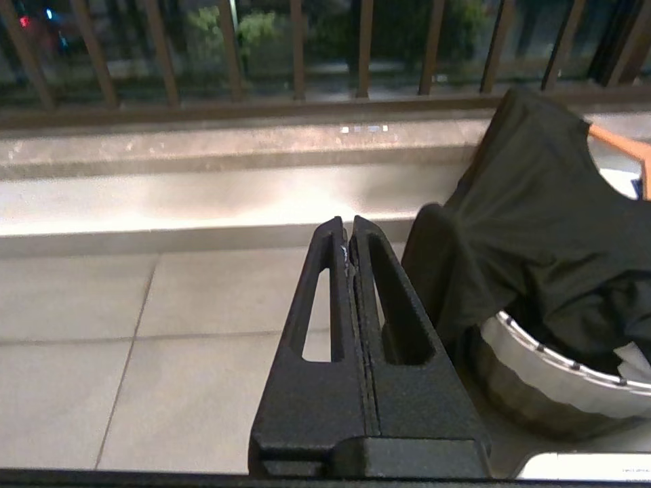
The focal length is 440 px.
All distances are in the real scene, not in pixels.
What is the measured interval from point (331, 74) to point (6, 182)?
0.75 metres

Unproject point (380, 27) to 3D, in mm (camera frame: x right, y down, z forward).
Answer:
(108, -429, 872)

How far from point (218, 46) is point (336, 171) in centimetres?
34.9

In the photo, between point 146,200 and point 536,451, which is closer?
point 536,451

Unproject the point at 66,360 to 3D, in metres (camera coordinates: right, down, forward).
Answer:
(-0.536, 0.240, 0.876)

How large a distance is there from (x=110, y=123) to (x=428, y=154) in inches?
26.69

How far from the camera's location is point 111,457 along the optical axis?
2.458ft

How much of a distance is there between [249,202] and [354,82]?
0.35 metres

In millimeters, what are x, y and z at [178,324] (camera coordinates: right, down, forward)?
(-319, 175, 933)

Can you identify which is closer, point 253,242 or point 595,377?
point 595,377

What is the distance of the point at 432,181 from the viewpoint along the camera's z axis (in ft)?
3.30

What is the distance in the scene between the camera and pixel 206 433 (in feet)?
2.55

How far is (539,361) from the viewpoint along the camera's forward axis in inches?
20.76

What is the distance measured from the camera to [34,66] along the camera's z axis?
0.84 meters

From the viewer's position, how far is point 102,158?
0.88 metres

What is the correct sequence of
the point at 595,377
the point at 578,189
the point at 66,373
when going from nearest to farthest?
the point at 595,377 → the point at 578,189 → the point at 66,373

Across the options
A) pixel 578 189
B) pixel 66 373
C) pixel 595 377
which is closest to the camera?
pixel 595 377

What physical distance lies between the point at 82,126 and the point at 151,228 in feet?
0.87

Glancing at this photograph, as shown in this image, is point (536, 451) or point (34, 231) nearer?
point (536, 451)

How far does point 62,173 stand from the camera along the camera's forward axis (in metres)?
0.89

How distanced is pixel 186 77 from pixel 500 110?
2.089 ft

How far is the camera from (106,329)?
0.93 meters

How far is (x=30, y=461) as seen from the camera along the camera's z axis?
2.417ft
